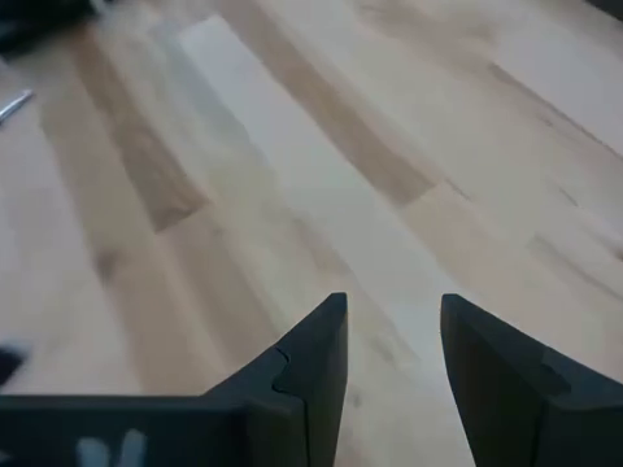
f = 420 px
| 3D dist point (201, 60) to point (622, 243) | 334 mm |
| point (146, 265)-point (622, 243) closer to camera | Point (622, 243) |
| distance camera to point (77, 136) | 348 mm |
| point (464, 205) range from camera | 244 mm |
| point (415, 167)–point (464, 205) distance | 40 mm |
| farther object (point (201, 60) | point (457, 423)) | Point (201, 60) |
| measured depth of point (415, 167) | 264 mm |
